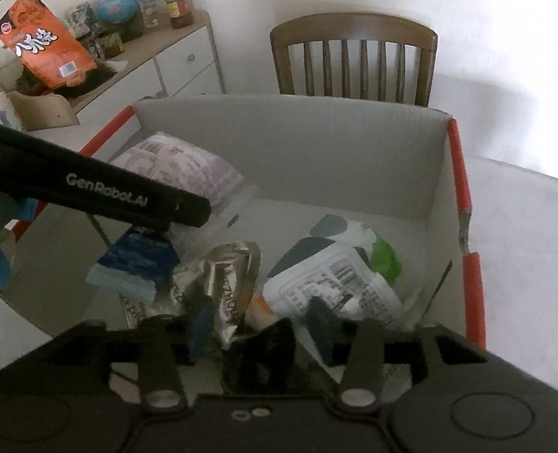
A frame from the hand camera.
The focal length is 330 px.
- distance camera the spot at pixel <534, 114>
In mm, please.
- 775 mm
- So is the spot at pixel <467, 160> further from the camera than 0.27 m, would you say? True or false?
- True
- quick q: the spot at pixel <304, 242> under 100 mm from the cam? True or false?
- False
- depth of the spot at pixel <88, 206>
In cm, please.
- 11.3 cm
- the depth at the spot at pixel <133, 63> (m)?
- 0.670 m
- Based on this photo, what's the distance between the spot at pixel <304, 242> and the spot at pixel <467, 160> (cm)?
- 23.9 cm
